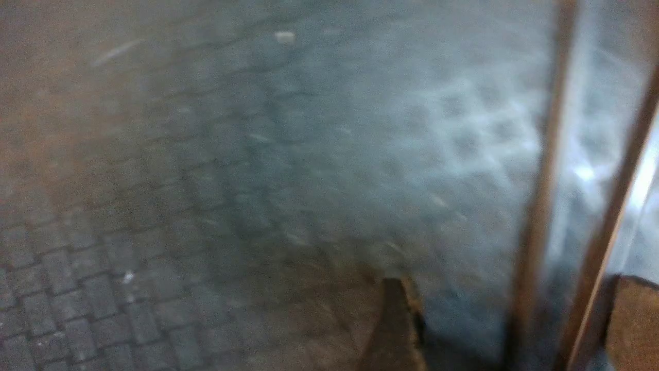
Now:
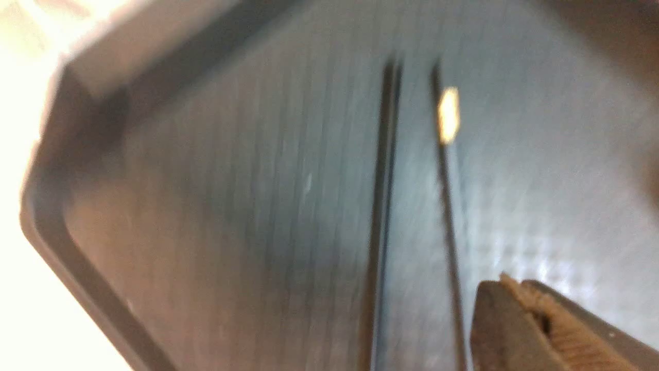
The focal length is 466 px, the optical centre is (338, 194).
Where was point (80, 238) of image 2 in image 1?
out of view
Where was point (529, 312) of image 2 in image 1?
on the gripper
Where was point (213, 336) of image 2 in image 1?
out of view
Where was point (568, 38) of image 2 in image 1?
out of view
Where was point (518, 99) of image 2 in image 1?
out of view
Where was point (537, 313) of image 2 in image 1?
on the gripper
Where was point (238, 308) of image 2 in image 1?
out of view
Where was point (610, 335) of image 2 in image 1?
on the gripper
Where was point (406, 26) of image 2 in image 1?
out of view
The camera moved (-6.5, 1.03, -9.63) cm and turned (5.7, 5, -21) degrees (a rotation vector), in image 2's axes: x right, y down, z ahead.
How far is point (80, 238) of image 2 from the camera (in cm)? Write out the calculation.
Same point in image 1: out of view, so can't triangulate
Depth ≈ 22.9 cm
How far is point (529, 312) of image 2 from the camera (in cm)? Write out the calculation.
Same point in image 1: it moves with the camera, so can't triangulate
Depth ≈ 9.3 cm
